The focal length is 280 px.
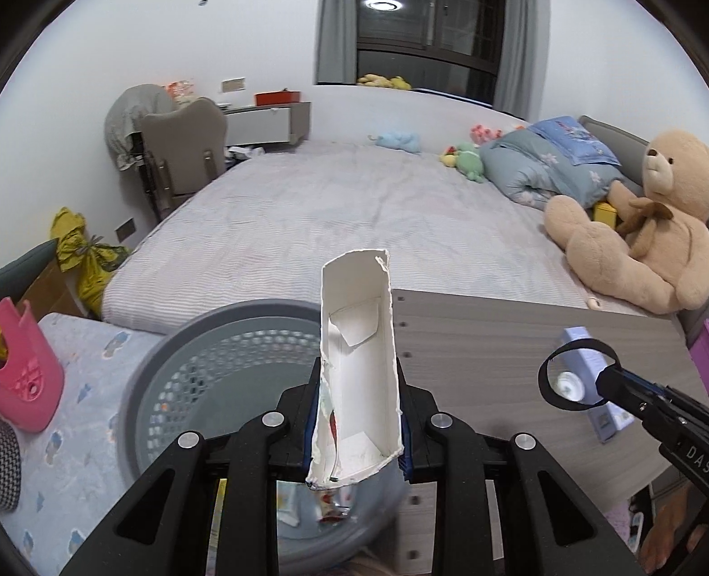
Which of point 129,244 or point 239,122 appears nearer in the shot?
point 239,122

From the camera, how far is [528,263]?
0.634m

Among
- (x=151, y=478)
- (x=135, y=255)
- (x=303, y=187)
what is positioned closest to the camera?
(x=151, y=478)

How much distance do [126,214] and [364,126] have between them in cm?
152.7

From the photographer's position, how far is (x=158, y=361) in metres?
0.219

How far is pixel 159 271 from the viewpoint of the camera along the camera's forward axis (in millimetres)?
503

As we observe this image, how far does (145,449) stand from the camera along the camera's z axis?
159mm

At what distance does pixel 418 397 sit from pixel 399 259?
1.659 feet

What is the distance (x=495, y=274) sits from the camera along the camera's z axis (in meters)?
0.574

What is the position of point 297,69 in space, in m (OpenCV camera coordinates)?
(-0.340, -1.330, 1.269)

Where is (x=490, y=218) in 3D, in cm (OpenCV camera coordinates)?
(45.6, -24.0, 83.3)

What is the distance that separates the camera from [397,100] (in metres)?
1.385

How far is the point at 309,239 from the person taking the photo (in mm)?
612

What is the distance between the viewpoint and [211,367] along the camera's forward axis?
283 millimetres

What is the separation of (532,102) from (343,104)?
50.93 inches

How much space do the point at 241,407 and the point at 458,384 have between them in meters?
0.274

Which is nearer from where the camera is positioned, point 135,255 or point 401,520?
point 401,520
